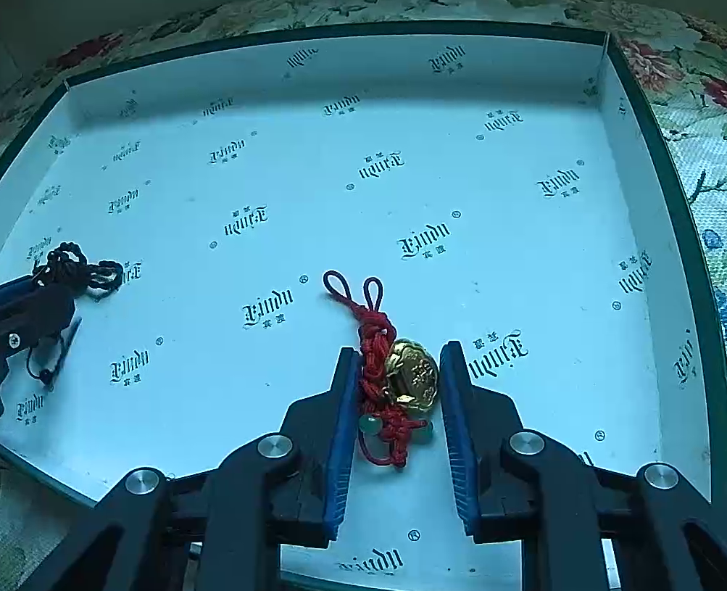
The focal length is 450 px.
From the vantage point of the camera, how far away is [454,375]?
0.340 ft

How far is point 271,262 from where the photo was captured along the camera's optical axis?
162 millimetres

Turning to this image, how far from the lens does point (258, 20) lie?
28.5 centimetres

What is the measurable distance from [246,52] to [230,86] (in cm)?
2.4

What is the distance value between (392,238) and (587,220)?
7.3 centimetres

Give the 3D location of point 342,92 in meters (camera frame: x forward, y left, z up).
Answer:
(0.206, 0.012, 0.101)

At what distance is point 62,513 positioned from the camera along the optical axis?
0.408ft

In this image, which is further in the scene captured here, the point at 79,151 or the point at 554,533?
the point at 79,151

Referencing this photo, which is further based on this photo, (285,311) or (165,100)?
(165,100)

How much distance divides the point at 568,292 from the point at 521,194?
45 mm

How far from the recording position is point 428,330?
139mm

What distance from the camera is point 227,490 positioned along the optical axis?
0.226ft

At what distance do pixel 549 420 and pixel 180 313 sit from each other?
13.1 centimetres

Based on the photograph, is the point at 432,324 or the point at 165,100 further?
the point at 165,100

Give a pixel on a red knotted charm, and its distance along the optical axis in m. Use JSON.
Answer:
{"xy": [396, 382], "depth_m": 0.121}

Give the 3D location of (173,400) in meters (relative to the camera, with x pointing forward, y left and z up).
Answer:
(0.141, 0.065, -0.037)

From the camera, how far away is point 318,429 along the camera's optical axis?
89 mm

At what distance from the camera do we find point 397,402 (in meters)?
0.120
